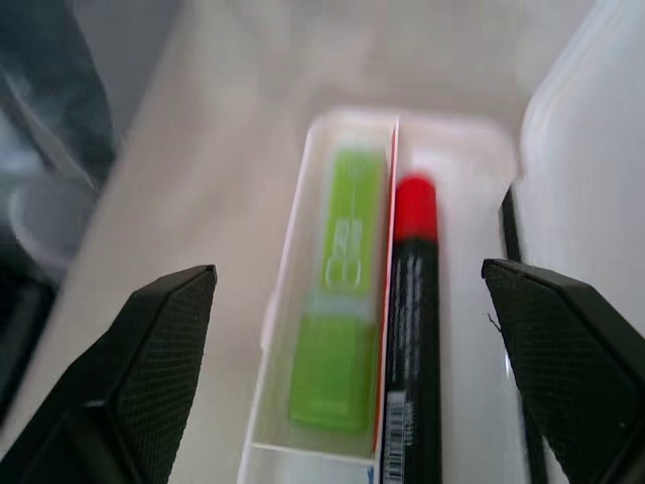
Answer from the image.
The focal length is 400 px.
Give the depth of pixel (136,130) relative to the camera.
8.0 inches.
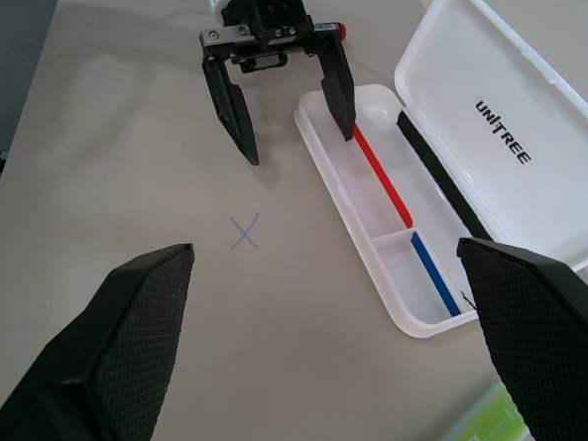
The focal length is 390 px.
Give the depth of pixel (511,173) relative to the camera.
10.3 inches.
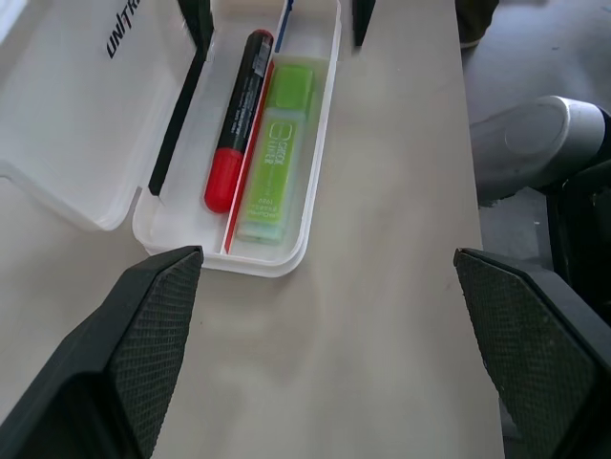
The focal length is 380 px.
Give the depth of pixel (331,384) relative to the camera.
7.2 inches.
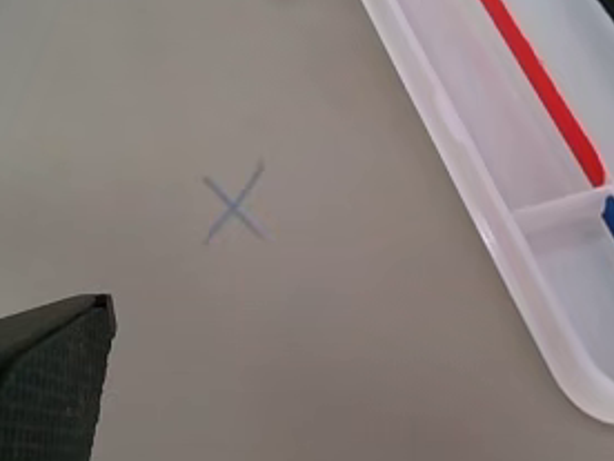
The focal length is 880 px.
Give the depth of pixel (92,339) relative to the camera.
3.9 inches.
